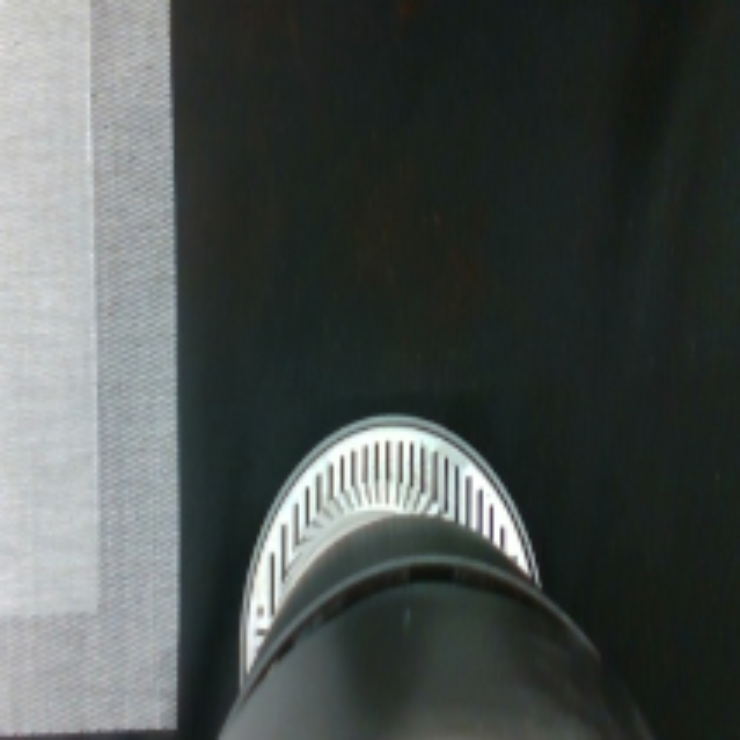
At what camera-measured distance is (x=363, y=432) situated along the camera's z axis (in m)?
0.423

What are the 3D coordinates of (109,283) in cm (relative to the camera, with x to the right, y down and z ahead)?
(-13.6, -3.0, 44.9)

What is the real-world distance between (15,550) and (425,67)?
0.888 feet

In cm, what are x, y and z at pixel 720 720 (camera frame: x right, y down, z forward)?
(18.0, 12.0, 44.1)

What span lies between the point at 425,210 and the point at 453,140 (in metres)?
0.028

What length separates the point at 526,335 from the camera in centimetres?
44.6

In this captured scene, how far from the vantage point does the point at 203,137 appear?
44.8cm

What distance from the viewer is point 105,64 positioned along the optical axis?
0.450 meters

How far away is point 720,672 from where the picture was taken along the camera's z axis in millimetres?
442

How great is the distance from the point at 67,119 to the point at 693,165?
1.069 ft

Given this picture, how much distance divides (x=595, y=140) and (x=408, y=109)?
0.099 m

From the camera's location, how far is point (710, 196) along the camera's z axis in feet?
1.466

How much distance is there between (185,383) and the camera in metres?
0.447

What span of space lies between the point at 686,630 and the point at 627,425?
0.076 meters

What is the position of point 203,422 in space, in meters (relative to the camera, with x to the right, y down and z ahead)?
(-0.087, 0.018, 0.446)

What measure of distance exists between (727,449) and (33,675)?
367 mm

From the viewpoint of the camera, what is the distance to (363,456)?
42.1 centimetres

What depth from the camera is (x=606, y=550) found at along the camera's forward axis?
0.443 meters
